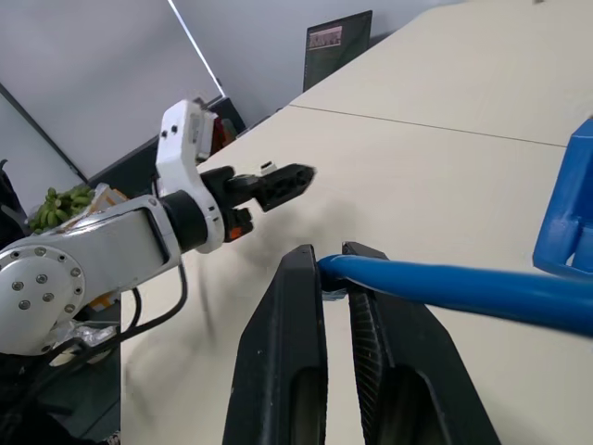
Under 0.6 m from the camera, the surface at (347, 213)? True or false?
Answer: true
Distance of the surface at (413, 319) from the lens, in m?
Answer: approx. 0.066 m
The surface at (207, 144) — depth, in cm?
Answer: approx. 30.2 cm
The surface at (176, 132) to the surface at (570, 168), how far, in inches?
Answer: approx. 9.9 in
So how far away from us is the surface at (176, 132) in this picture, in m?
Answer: approx. 0.286 m
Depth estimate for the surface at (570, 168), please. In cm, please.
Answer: approx. 16.2 cm
